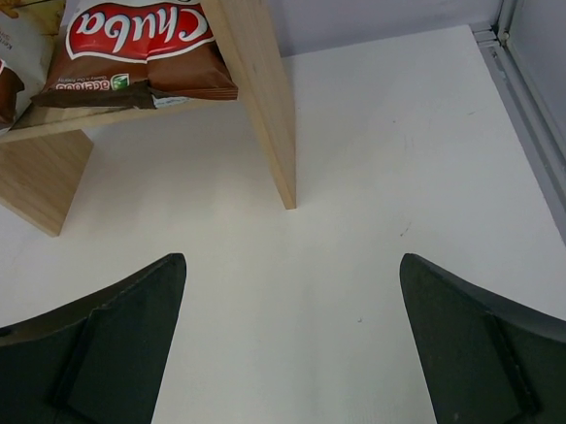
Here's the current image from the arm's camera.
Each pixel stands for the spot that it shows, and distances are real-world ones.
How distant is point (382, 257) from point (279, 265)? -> approx. 5.2 in
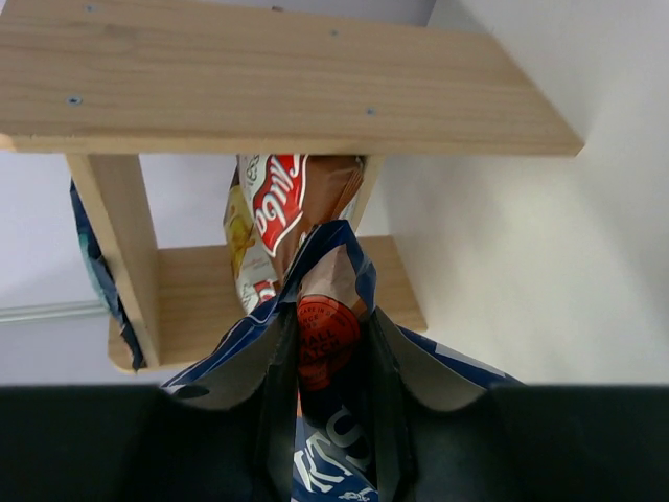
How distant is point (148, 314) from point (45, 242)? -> approx. 19.6 in
